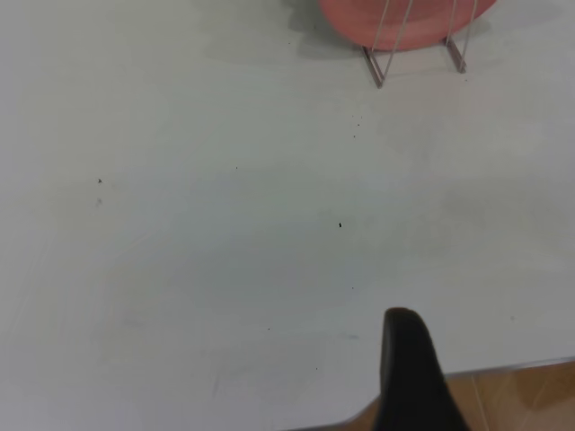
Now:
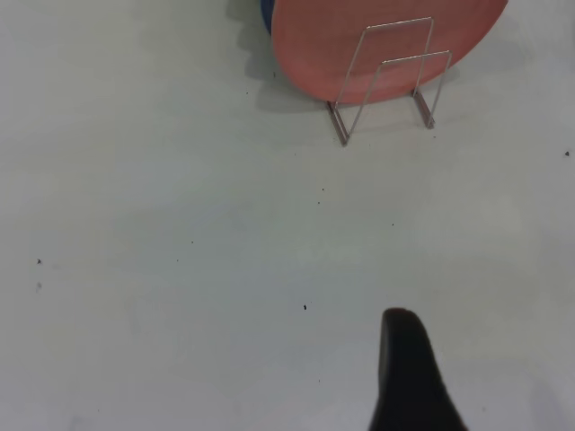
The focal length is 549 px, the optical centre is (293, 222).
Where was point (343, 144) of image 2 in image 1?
[378, 86]
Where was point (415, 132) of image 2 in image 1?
[447, 76]
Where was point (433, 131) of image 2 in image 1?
[465, 75]
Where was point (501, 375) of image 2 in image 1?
[529, 290]
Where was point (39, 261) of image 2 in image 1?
[99, 181]
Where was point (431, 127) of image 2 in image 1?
[463, 71]
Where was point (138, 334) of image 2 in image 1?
[187, 244]
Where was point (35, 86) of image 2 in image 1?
[99, 36]
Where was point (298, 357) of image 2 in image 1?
[333, 269]
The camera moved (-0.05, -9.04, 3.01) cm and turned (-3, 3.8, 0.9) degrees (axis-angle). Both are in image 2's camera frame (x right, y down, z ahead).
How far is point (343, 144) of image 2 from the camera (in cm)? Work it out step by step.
In image 1: (378, 86)
Lens distortion: small
Without the rotation = (378, 86) rotated by (3, -3.8, -0.9) degrees = (340, 55)
Parallax in y = 55 − 144 = -89 px
Pixels from centre = 55 − 222 = -167 px
Depth = (focal length × move down − pixels from centre × move ahead) / parallax = (549 × (-9.04) − (-167) × 3.01) / (-89) = (-4962.96 − (-502.67)) / (-89) = -4460.29 / (-89) = 50.1 cm
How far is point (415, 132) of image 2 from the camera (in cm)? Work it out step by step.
In image 1: (447, 76)
Lens distortion: small
Without the rotation = (447, 76) rotated by (3, -3.8, -0.9) degrees = (408, 45)
Parallax in y = 45 − 132 = -87 px
Pixels from centre = 45 − 222 = -177 px
Depth = (focal length × move down − pixels from centre × move ahead) / parallax = (549 × (-9.04) − (-177) × 3.01) / (-87) = (-4962.96 − (-532.77)) / (-87) = -4430.19 / (-87) = 50.9 cm
